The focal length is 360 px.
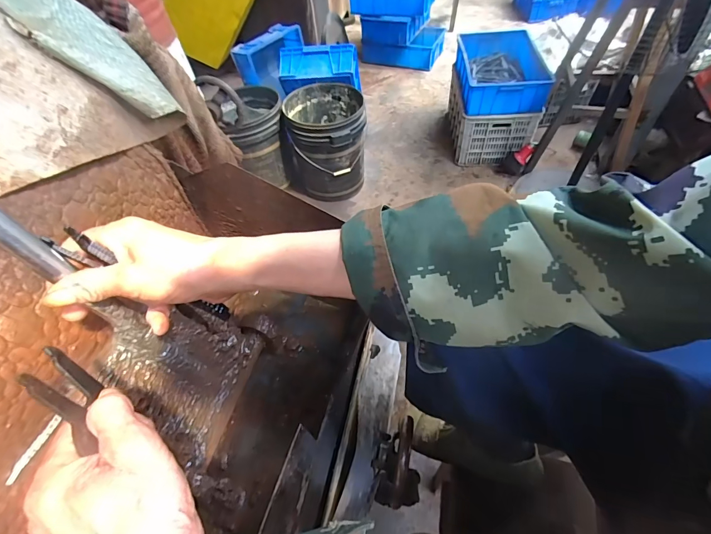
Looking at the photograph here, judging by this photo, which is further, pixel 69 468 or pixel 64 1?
pixel 64 1

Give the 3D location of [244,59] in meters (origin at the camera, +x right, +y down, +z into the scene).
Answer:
(-0.574, -1.069, 1.869)

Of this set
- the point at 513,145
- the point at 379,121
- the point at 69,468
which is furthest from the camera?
the point at 379,121

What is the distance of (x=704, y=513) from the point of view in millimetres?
248

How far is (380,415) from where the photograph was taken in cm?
53.2

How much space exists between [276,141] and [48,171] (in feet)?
4.79

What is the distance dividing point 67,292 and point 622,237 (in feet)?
1.20

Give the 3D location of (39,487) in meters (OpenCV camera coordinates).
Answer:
(-0.167, 0.116, 0.192)

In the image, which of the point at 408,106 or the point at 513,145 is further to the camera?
the point at 408,106

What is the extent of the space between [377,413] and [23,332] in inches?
16.26

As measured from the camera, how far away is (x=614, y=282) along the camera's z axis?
211 mm

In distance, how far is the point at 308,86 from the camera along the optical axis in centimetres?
172.1

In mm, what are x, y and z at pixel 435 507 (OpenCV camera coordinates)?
(225, 678, 1023)

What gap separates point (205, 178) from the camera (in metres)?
0.47

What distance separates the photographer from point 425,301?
0.25 m

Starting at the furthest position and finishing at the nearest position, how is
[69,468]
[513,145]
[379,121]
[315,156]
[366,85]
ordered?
1. [366,85]
2. [379,121]
3. [513,145]
4. [315,156]
5. [69,468]

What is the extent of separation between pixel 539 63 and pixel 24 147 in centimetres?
220.6

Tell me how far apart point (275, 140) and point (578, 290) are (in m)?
1.67

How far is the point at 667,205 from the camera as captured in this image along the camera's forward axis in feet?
0.64

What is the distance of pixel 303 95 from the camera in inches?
68.57

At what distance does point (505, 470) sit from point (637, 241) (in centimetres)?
54.9

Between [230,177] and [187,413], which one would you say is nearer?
[187,413]

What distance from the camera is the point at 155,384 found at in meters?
0.38
